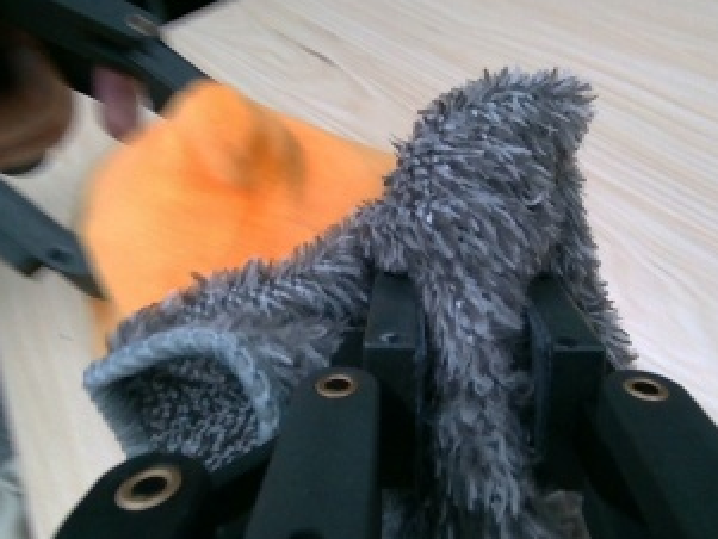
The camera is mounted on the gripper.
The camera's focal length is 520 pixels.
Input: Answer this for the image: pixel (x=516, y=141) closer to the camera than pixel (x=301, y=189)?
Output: yep
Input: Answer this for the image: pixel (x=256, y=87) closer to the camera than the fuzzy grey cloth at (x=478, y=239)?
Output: nope
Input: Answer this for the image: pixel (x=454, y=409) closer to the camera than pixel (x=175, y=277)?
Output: yep
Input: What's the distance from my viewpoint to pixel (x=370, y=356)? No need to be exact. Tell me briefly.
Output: Relative to the camera, pixel (x=370, y=356) sits at a depth of 72 mm.
